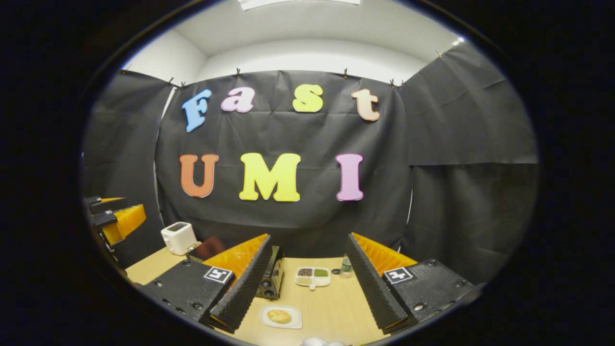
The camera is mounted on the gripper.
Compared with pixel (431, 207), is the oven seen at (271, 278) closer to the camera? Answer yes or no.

yes

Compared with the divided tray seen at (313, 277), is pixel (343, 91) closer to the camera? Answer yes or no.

no

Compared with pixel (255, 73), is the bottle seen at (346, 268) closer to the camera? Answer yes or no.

yes

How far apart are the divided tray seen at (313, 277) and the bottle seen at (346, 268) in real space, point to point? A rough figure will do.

~16 centimetres

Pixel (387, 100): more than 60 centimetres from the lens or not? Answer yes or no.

yes

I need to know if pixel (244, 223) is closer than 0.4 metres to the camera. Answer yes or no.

no

